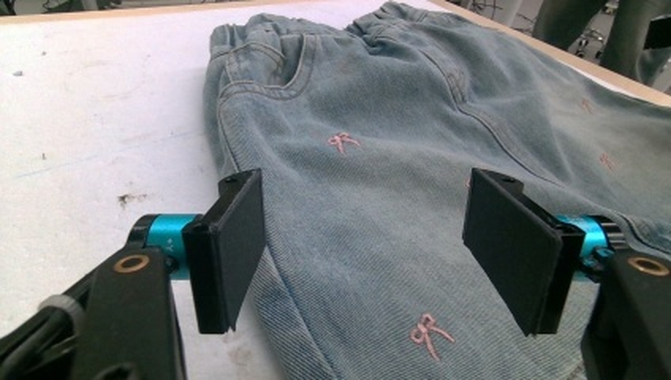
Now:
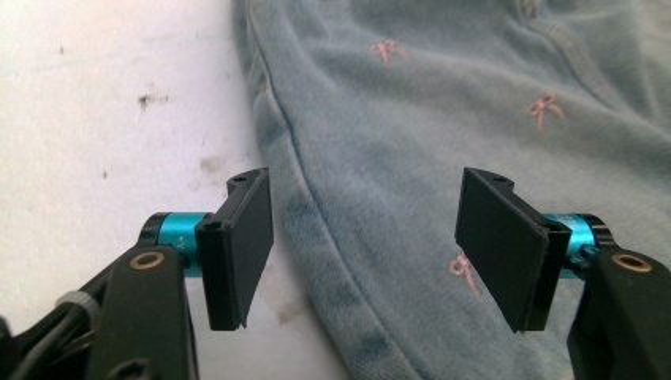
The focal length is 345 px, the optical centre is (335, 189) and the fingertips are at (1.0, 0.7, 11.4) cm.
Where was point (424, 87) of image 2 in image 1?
[377, 171]
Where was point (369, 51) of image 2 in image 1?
[327, 143]
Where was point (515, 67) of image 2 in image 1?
[454, 145]
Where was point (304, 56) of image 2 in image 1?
[270, 152]
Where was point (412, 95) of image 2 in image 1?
[367, 179]
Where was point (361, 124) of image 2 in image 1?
[324, 209]
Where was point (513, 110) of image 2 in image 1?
[454, 184]
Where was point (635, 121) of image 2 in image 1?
[555, 186]
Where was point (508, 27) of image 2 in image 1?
[444, 112]
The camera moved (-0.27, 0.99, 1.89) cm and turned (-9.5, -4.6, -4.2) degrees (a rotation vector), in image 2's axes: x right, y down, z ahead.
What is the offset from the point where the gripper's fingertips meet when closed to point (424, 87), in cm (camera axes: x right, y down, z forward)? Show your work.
Same point in image 1: (377, 171)
Lens distortion: small
Without the rotation = (377, 171) rotated by (9.5, 4.6, 4.2) degrees = (410, 116)
Disparity in y = 116 − 87 = 29 px
Pixels from centre = 116 − 189 = -73 px
Depth = (focal length × move down − pixels from centre × move ahead) ÷ disparity = (345 × 0.99 − (-73) × 1.89) ÷ 29 = (341.55 − (-137.97)) ÷ 29 = 479.52 ÷ 29 = 16.5 cm
Right of the camera = (x − centre x) × depth ÷ focal length = (424 − 335) × 16.5 ÷ 345 = 4.3 cm
Down from the camera = (y − centre y) × depth ÷ focal length = (87 − 189) × 16.5 ÷ 345 = -4.9 cm
Offset = (right, down, depth) − fingertips = (4.3, -4.9, 16.5) − (1.0, 0.7, 11.4) = (3.3, -5.6, 5.1) cm
Between the fingers? no
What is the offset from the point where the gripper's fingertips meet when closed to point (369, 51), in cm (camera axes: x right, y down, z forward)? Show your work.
Same point in image 1: (327, 143)
Lens distortion: small
Without the rotation = (327, 143) rotated by (9.5, 4.6, 4.2) degrees = (361, 83)
Disparity in y = 83 − 51 = 32 px
Pixels from centre = 83 − 189 = -106 px
Depth = (focal length × move down − pixels from centre × move ahead) ÷ disparity = (345 × 0.99 − (-106) × 1.89) ÷ 32 = (341.55 − (-200.34)) ÷ 32 = 541.89 ÷ 32 = 16.9 cm
Right of the camera = (x − centre x) × depth ÷ focal length = (369 − 335) × 16.9 ÷ 345 = 1.7 cm
Down from the camera = (y − centre y) × depth ÷ focal length = (51 − 189) × 16.9 ÷ 345 = -6.8 cm
Offset = (right, down, depth) − fingertips = (1.7, -6.8, 16.9) − (1.0, 0.7, 11.4) = (0.7, -7.5, 5.5) cm
Between the fingers? no
